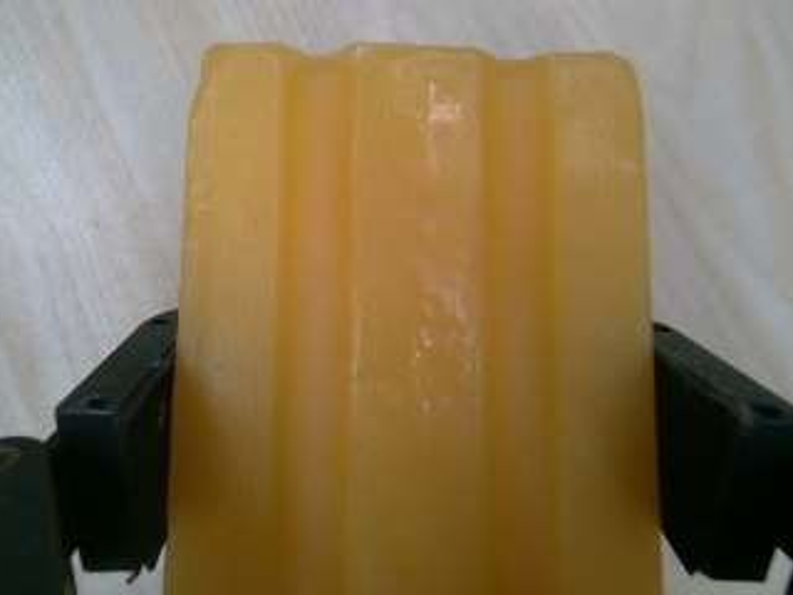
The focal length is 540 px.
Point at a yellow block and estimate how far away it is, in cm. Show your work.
Position in the image: (415, 417)
Edges: (182, 319), (648, 319)
Size in pixels = 648 − 182 = 466 px
Real size ≈ 6.8 cm
Depth = focal length × real size ÷ size in pixels = 540 × 6.8 ÷ 466 = 7.9 cm
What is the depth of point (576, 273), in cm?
7.8
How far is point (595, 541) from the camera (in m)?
0.07
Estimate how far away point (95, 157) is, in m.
0.12
